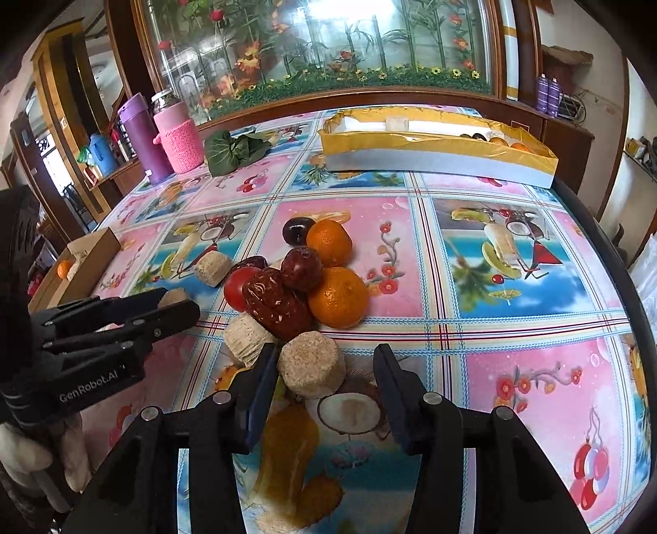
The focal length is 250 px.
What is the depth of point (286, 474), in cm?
9.4
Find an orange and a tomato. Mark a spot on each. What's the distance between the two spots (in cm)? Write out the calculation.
Orange: at (338, 303), depth: about 12.6 cm
Tomato: at (233, 284), depth: about 14.8 cm
Offset in the image plane: about 6.4 cm
Depth offset = 14.8 - 12.6 = 2.2 cm
Distance = sqrt(offset in the image plane^2 + depth offset^2) = sqrt(6.4^2 + 2.2^2) = 6.8 cm
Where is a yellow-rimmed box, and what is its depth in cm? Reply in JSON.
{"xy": [357, 141], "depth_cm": 23.0}
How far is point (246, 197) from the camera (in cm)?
26.9
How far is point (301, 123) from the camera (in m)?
0.43
